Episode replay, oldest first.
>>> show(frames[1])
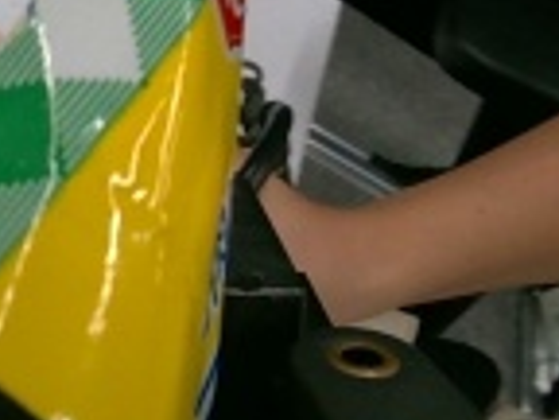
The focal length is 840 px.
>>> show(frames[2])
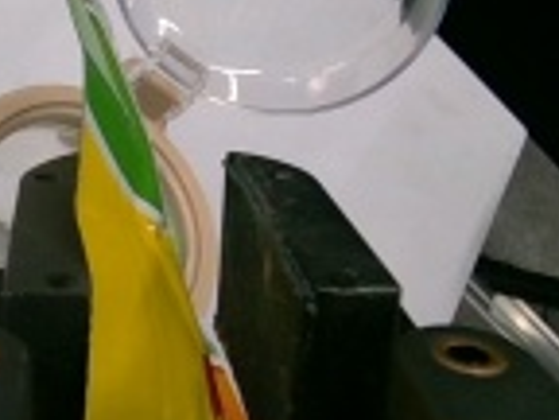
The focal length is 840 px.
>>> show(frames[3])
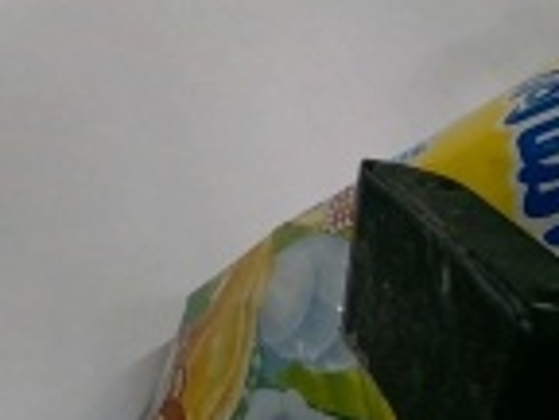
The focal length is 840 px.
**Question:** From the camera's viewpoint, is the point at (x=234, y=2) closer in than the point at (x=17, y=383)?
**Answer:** No.

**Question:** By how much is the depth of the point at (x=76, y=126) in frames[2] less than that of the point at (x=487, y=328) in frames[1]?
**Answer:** 1378 millimeters.

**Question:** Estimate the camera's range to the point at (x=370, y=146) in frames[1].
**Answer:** 1566 millimeters.

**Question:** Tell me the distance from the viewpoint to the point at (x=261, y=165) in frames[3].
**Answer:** 273 millimeters.

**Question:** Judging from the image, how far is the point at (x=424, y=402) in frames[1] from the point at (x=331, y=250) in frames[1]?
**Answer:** 242 millimeters.

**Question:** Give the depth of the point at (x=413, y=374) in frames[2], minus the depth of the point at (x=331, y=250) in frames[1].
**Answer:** -241 millimeters.

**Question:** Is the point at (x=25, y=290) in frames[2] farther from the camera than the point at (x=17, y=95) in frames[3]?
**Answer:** No.

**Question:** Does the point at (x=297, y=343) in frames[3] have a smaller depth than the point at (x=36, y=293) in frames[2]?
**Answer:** No.

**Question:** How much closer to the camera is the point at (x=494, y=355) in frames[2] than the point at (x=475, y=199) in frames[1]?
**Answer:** 271 millimeters.

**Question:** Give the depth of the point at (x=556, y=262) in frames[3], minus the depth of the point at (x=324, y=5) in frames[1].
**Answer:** -477 millimeters.

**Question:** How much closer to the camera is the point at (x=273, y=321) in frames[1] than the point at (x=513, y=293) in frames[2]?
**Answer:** 1366 millimeters.

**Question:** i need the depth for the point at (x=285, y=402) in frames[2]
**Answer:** 84 millimeters.

